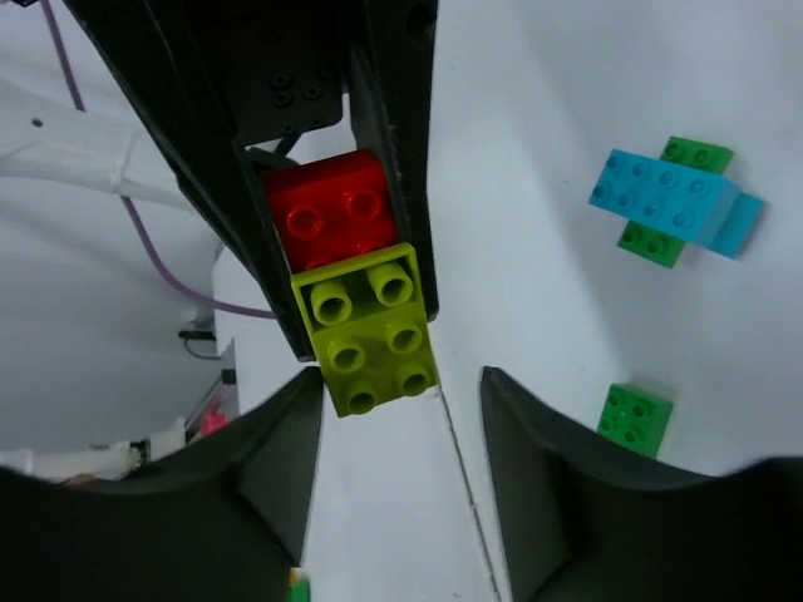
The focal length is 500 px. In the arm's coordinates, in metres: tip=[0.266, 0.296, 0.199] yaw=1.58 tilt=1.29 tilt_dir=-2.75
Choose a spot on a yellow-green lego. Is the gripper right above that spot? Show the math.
Yellow-green lego: pixel (360, 304)
Spot straight below the gripper: (401, 378)
Offset right in the picture ≈ 0.012 m, after correcting for the viewing angle (in raw pixels, the point is left of the landing spot)
Offset up in the picture ≈ 0.017 m
Picture right, in the arm's axes = (cos(yaw), sin(yaw)) = (cos(1.58), sin(1.58)) = (-0.009, 1.000)
Picture up, in the arm's axes = (-sin(yaw), cos(yaw)) = (-1.000, -0.009)
Move = offset right × picture right + offset up × picture up = 0.012 × (-0.009, 1.000) + 0.017 × (-1.000, -0.009) = (-0.017, 0.012) m
Target = tip + move = (0.266, 0.296) + (-0.017, 0.012) = (0.249, 0.308) m
Length of the move = √((-0.017)² + 0.012²) = 0.021 m
Lined up (within 0.02 m)? 0.021 ≥ 0.02, so no
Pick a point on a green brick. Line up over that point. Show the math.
Green brick: pixel (634, 419)
Spot straight below the gripper: (401, 378)
Offset right in the picture ≈ -0.033 m, after correcting for the viewing angle (in raw pixels, the point is right of the landing spot)
Offset up in the picture ≈ -0.011 m
Picture right, in the arm's axes = (cos(yaw), sin(yaw)) = (cos(1.58), sin(1.58)) = (-0.009, 1.000)
Picture up, in the arm's axes = (-sin(yaw), cos(yaw)) = (-1.000, -0.009)
Move = offset right × picture right + offset up × picture up = -0.033 × (-0.009, 1.000) + (-0.011) × (-1.000, -0.009) = (0.011, -0.033) m
Target = tip + move = (0.266, 0.296) + (0.011, -0.033) = (0.277, 0.263) m
Length of the move = √(0.011² + (-0.033)²) = 0.035 m
Lined up before the move (within 0.02 m)? 0.035 ≥ 0.02, so no
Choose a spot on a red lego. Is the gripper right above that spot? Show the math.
Red lego: pixel (330, 203)
Spot straight below the gripper: (401, 378)
Offset right in the picture ≈ 0.010 m, after correcting for the viewing angle (in raw pixels, the point is left of the landing spot)
Offset up in the picture ≈ 0.044 m
Picture right, in the arm's axes = (cos(yaw), sin(yaw)) = (cos(1.58), sin(1.58)) = (-0.009, 1.000)
Picture up, in the arm's axes = (-sin(yaw), cos(yaw)) = (-1.000, -0.009)
Move = offset right × picture right + offset up × picture up = 0.010 × (-0.009, 1.000) + 0.044 × (-1.000, -0.009) = (-0.044, 0.010) m
Target = tip + move = (0.266, 0.296) + (-0.044, 0.010) = (0.222, 0.306) m
Length of the move = √((-0.044)² + 0.010²) = 0.045 m
Lined up (within 0.02 m)? 0.045 ≥ 0.02, so no
